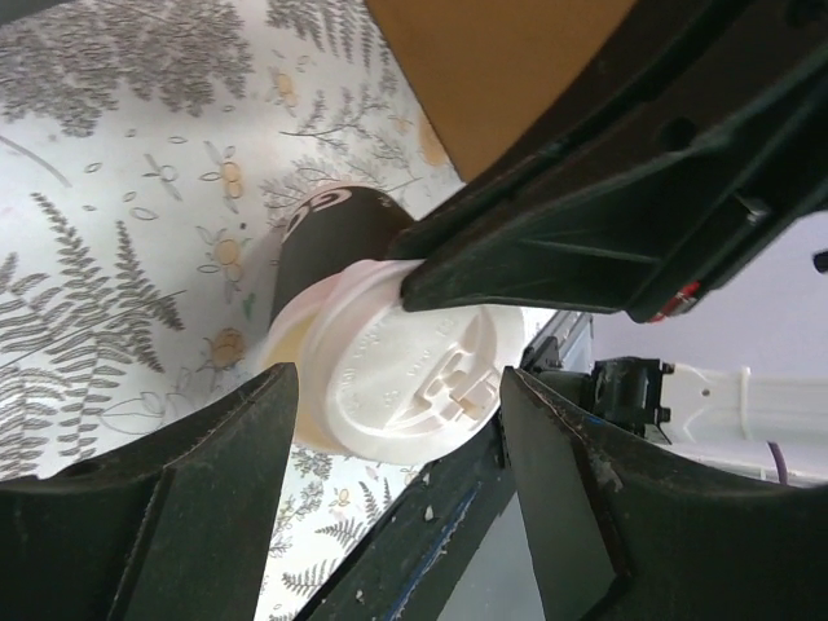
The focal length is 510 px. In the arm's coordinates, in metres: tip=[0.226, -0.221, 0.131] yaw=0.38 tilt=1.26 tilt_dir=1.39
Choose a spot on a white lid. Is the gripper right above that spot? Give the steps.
White lid: pixel (401, 387)
Spot straight below the gripper: (355, 374)
Offset right in the image ~ 0.022 m
Offset up in the image ~ -0.005 m
Image right, in the arm's axes = (cos(yaw), sin(yaw)) = (cos(0.38), sin(0.38)) = (0.929, 0.371)
Image up, in the arm's axes = (-sin(yaw), cos(yaw)) = (-0.371, 0.929)
Move = offset right * image right + offset up * image up = 0.022 * (0.929, 0.371) + (-0.005) * (-0.371, 0.929) = (0.022, 0.004) m
Target = tip + move = (0.226, -0.221) + (0.022, 0.004) = (0.248, -0.217) m
Distance to move = sqrt(0.022**2 + 0.004**2) = 0.022 m
Lined up (within 0.02 m)? 0.022 >= 0.02, so no
